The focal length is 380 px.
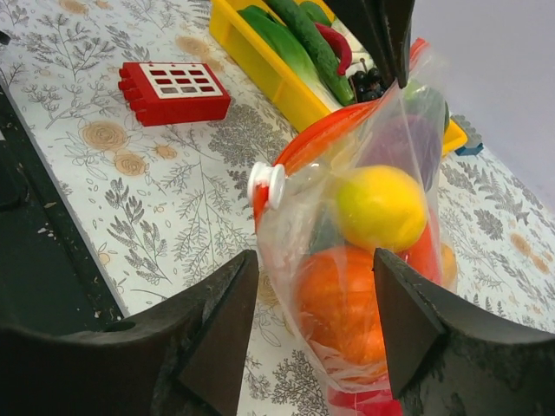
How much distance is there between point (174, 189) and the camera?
14.56 inches

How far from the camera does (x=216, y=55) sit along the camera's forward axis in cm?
54.0

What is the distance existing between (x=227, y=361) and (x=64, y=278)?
0.23 metres

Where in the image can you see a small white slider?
(270,184)

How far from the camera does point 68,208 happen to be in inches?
12.68

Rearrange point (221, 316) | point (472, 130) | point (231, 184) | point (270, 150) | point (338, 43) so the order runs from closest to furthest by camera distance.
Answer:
point (221, 316) < point (231, 184) < point (270, 150) < point (338, 43) < point (472, 130)

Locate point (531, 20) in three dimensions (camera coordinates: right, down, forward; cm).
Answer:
(43.8, -32.6, 60.3)

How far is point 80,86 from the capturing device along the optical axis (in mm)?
408

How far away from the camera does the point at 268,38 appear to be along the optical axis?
485mm

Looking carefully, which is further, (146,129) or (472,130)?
(472,130)

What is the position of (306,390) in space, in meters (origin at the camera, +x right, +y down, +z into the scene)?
(0.023, 0.145, 0.294)

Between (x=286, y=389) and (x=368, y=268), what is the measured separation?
15.6cm

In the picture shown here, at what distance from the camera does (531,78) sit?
2.062ft

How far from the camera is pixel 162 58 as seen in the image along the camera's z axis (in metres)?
0.49

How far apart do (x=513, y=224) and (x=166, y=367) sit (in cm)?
64.6

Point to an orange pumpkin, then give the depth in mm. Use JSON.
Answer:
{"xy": [336, 303], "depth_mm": 178}

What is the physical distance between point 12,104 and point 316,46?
0.33m

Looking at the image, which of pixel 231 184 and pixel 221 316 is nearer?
pixel 221 316

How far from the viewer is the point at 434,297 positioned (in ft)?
0.30
